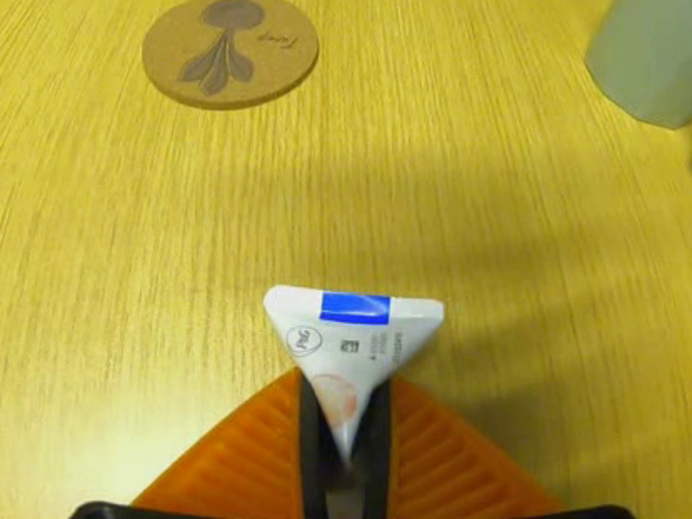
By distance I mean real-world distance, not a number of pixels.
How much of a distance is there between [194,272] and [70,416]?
2.89 inches

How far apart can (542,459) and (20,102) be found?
27.0 cm

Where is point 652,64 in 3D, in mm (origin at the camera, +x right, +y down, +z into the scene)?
(152, -101, 213)

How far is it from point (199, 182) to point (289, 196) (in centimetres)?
3.6

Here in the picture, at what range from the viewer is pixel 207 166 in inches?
7.97

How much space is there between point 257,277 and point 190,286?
0.078ft

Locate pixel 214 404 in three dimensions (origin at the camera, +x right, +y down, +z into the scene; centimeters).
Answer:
(-4.2, 5.5, 16.5)

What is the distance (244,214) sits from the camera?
19.6 cm

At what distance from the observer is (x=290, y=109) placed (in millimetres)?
219

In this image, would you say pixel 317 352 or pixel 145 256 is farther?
pixel 145 256

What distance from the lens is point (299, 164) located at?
0.683 feet

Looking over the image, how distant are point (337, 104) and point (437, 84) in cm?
5.2

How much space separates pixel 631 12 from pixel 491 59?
0.261ft

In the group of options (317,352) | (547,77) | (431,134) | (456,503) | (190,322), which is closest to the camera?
(456,503)

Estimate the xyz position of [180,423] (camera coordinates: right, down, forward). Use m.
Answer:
(-0.053, 0.062, 0.161)

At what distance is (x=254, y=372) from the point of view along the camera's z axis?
17.2cm

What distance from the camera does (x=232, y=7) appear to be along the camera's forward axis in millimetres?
238

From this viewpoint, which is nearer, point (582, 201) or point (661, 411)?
point (661, 411)

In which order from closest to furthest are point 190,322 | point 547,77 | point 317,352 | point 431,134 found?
point 317,352 → point 190,322 → point 431,134 → point 547,77

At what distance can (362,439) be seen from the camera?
127 millimetres

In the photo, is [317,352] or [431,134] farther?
[431,134]

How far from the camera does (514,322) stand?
7.44 inches

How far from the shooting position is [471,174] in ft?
0.707
